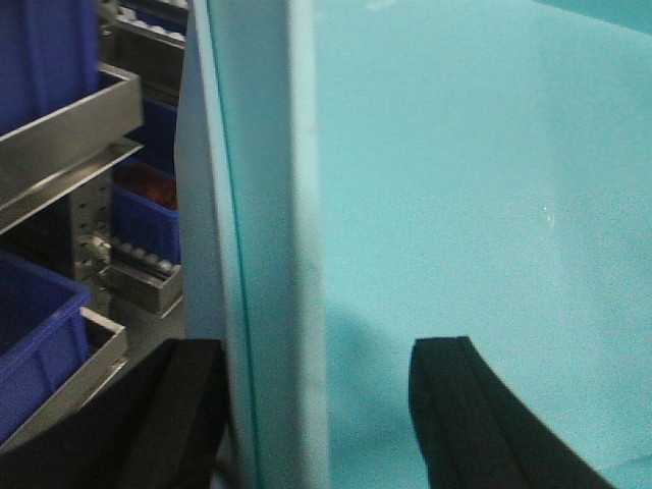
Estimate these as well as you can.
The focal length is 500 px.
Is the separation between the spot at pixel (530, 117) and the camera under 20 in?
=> Yes.
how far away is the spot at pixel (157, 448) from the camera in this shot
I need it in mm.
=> Close to 79 mm.
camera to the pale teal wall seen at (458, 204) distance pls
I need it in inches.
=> The camera is 7.9 in from the pale teal wall seen at (458, 204).
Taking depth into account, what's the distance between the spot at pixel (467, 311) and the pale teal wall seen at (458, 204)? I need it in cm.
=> Looks like 4.2 cm.
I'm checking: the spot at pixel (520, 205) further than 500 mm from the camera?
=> No.
